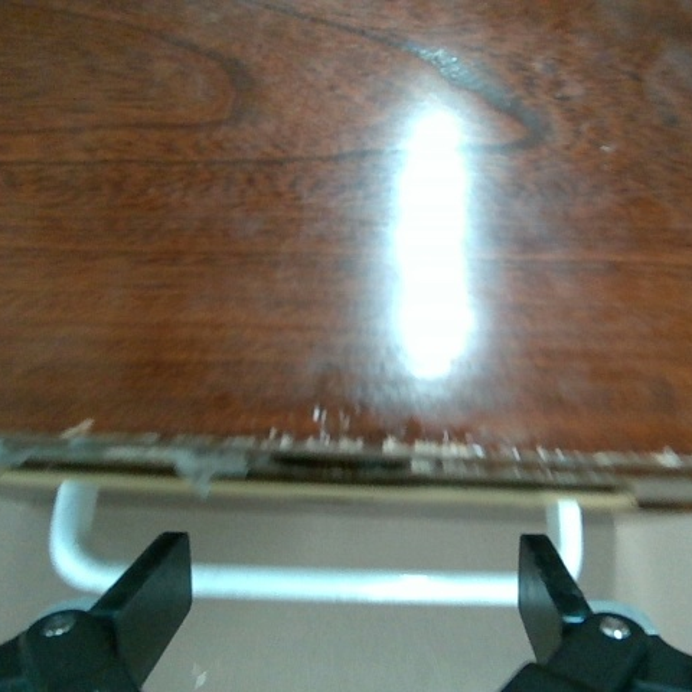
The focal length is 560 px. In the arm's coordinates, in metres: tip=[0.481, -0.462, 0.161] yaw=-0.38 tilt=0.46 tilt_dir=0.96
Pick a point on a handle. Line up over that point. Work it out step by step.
Handle: at (82, 570)
Where the gripper would land: (341, 563)
Offset right in the image ~ -0.079 m
Offset up in the image ~ -0.001 m
Image right, in the arm's axes = (cos(yaw), sin(yaw)) = (cos(-0.38), sin(-0.38)) = (0.929, -0.371)
Image up, in the arm's axes = (-sin(yaw), cos(yaw)) = (0.371, 0.929)
Move = offset right * image right + offset up * image up = -0.079 * (0.929, -0.371) + (-0.001) * (0.371, 0.929) = (-0.074, 0.028) m
Goal = tip + move = (0.481, -0.462) + (-0.074, 0.028) = (0.407, -0.434) m
Length of the move = sqrt((-0.074)**2 + 0.028**2) = 0.079 m
Lined up before the move (within 0.02 m)? 0.079 >= 0.02, so no
